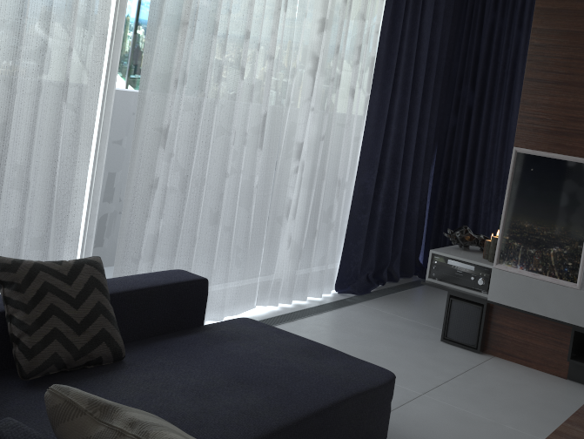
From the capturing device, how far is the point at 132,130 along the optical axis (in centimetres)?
392

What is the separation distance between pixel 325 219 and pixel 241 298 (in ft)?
2.89

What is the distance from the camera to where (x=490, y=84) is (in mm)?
5835

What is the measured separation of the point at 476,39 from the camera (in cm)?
587

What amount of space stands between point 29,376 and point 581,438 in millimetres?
1779

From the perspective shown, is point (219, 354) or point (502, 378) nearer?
point (219, 354)

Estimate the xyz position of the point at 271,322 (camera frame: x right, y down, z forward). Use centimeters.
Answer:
(-12, 58, 457)

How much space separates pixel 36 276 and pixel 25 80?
3.30 ft

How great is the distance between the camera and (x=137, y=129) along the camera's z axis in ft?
12.0

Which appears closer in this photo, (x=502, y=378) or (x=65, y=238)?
(x=65, y=238)

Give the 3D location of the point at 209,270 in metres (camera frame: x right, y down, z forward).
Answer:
(-0.44, 0.27, 4.26)

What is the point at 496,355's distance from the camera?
14.7ft

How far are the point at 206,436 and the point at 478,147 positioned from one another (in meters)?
4.12

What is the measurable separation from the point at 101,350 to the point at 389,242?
3347 mm

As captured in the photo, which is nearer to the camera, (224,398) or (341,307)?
(224,398)

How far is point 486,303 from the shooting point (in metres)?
4.44

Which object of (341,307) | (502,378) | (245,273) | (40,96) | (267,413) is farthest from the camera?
(341,307)

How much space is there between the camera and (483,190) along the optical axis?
5.94m

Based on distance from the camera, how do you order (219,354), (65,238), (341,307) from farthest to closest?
(341,307) > (65,238) > (219,354)

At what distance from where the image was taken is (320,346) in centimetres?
331

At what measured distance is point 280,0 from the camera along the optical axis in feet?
13.7

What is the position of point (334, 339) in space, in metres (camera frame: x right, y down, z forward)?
(0.24, 0.66, 4.42)

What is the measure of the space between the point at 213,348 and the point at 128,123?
1387mm
